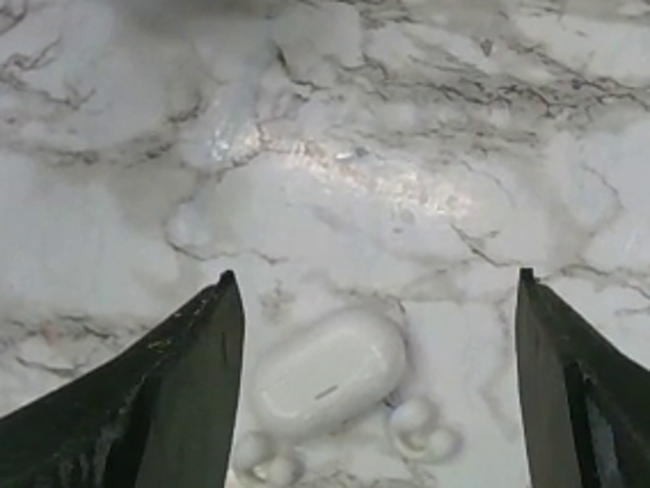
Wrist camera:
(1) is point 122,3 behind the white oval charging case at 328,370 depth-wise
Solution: yes
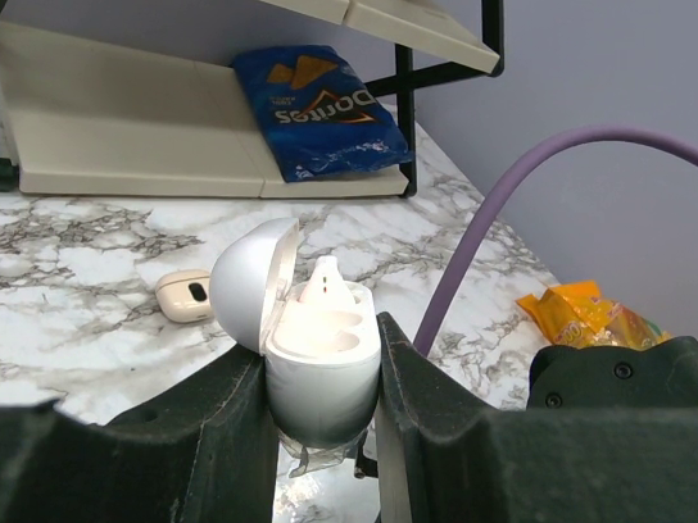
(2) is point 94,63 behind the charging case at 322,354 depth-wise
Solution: yes
